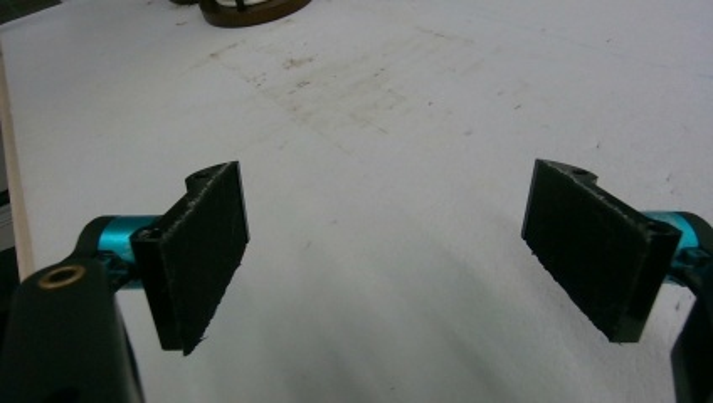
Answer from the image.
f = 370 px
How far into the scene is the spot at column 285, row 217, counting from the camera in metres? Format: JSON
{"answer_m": 0.156}

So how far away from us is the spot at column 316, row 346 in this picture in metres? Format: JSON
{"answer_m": 0.117}

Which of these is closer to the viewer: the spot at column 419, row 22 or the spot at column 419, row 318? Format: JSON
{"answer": "spot at column 419, row 318"}

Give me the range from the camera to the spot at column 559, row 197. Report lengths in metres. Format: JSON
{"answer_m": 0.092}

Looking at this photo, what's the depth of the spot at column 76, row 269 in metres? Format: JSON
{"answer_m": 0.064}

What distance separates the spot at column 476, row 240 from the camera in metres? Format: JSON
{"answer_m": 0.137}

